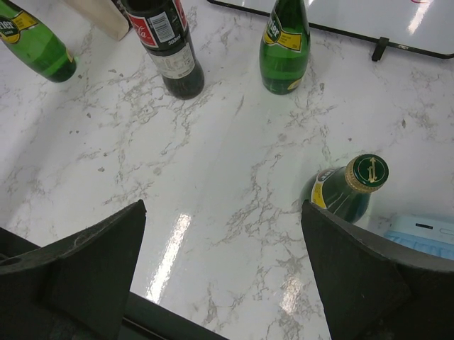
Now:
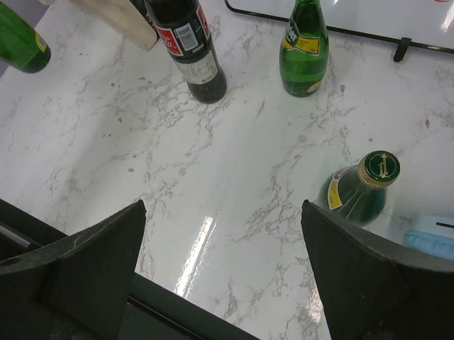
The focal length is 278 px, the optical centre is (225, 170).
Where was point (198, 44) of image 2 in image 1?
[175, 35]
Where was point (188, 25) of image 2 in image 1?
[164, 14]
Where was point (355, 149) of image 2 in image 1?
[334, 148]
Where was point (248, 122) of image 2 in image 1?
[227, 119]
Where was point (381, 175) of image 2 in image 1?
[370, 179]
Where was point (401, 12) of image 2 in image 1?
[379, 11]
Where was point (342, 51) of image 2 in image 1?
[322, 48]
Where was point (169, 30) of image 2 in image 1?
[143, 18]
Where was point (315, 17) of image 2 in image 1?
[297, 12]
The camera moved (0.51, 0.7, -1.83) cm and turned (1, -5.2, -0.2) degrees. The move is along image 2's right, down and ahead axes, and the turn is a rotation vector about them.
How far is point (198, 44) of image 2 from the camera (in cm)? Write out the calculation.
In image 1: (175, 35)
Lens distortion: small
Without the rotation = (175, 35) rotated by (-1, 5.2, 0.2) degrees = (201, 42)
Parallax in x = 201 - 198 = 3 px, too small to triangulate
Estimated depth: about 35.1 cm
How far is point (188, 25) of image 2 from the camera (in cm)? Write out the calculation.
In image 1: (164, 14)
Lens distortion: small
Without the rotation = (164, 14) rotated by (-1, 5.2, 0.2) degrees = (191, 22)
Parallax in x = 191 - 188 = 3 px, too small to triangulate
Estimated depth: about 32.3 cm
